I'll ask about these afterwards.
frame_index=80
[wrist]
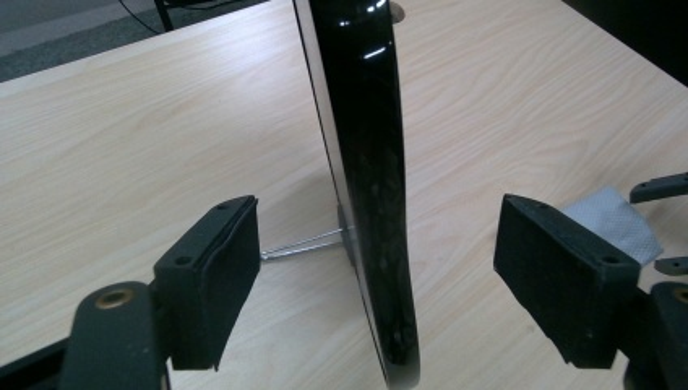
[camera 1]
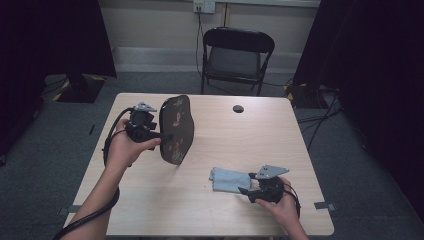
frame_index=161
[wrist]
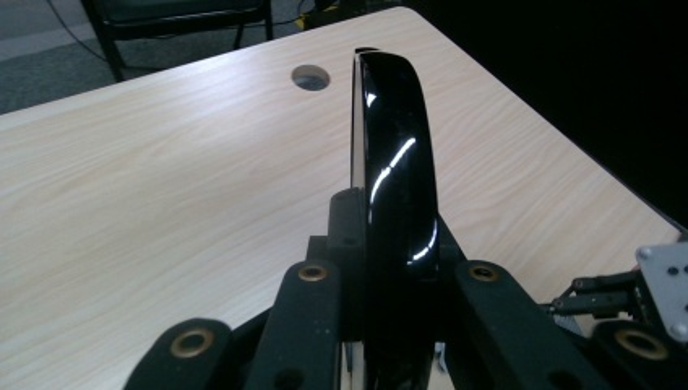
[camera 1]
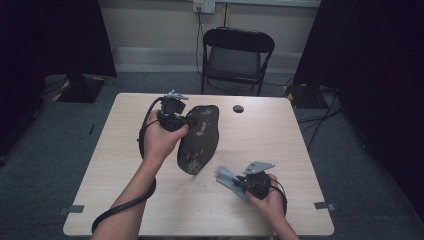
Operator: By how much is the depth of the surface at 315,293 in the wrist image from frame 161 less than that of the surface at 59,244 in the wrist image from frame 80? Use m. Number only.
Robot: 0.199
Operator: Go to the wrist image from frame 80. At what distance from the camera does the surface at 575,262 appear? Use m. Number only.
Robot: 0.070
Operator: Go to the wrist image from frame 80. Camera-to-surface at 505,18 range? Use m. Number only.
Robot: 0.467
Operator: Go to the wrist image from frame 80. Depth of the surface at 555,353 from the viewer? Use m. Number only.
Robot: 0.264
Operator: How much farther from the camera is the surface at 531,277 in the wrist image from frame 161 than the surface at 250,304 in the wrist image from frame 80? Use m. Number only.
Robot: 0.091
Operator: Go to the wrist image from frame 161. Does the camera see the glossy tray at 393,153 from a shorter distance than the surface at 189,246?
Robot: yes
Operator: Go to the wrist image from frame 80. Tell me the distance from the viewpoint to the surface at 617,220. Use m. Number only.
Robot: 0.312
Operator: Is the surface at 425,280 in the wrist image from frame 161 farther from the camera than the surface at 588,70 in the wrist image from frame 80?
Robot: no
